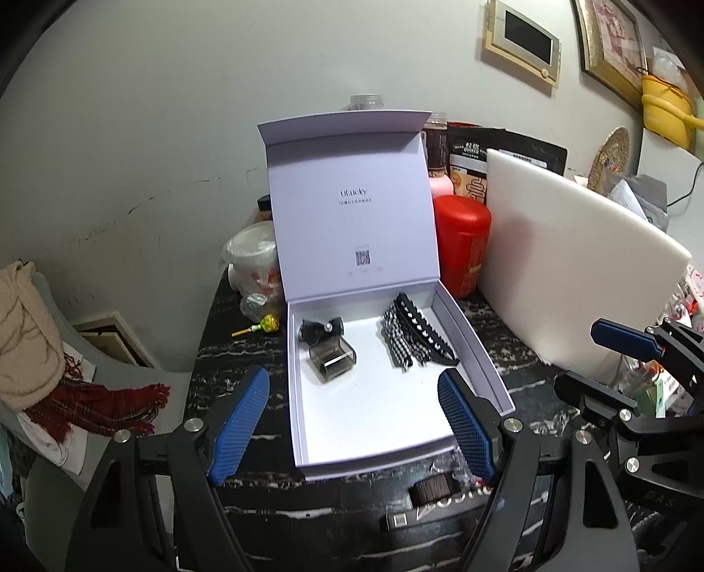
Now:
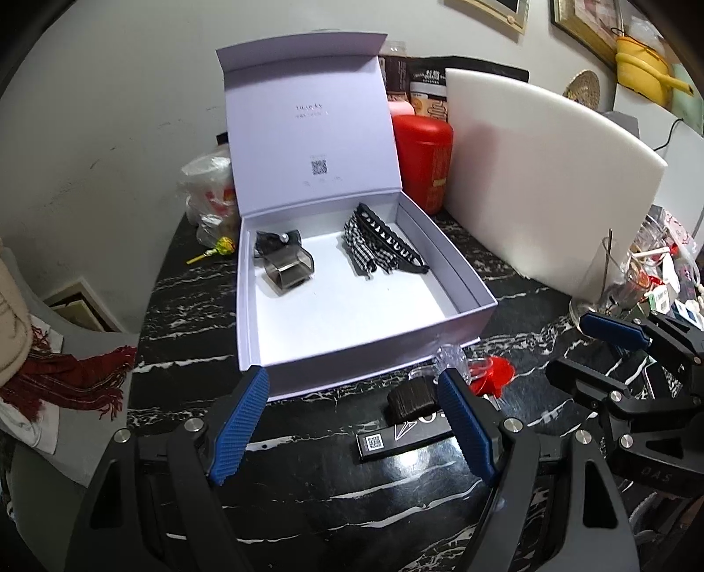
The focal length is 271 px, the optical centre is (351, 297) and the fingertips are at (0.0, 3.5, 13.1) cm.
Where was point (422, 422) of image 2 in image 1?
[439, 506]
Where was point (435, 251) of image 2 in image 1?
[466, 346]
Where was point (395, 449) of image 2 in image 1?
[415, 525]
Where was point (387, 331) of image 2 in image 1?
[421, 435]
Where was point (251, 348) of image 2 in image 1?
[301, 438]
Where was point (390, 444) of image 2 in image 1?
[413, 522]
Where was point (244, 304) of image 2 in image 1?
[294, 398]
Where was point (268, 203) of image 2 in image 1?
[313, 290]
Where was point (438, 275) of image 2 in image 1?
[467, 368]
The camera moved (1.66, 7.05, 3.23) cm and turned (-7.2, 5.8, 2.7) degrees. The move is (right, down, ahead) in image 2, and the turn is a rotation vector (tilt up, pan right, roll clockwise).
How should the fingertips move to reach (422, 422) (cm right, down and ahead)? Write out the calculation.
In image 1: (439, 506)
Lens distortion: too large to triangulate
Depth ≈ 18.3 cm
Right of the camera ≈ 5.3 cm
Down from the camera ≈ 9.3 cm
Offset = (right, down, depth) − fingertips = (5.3, 9.3, 18.3) − (0.0, 3.5, 13.1) = (5.3, 5.8, 5.2) cm
If I closed now, would that point be between the fingertips? no
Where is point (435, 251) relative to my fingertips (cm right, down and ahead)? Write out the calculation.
In image 1: (466, 346)
Lens distortion: too large to triangulate
Depth ≈ 30.6 cm
Right of the camera ≈ 10.0 cm
Down from the camera ≈ -5.5 cm
Offset = (right, down, depth) − fingertips = (10.0, -5.5, 30.6) − (0.0, 3.5, 13.1) = (10.0, -9.0, 17.5) cm
If I closed now, would that point be between the fingertips? no
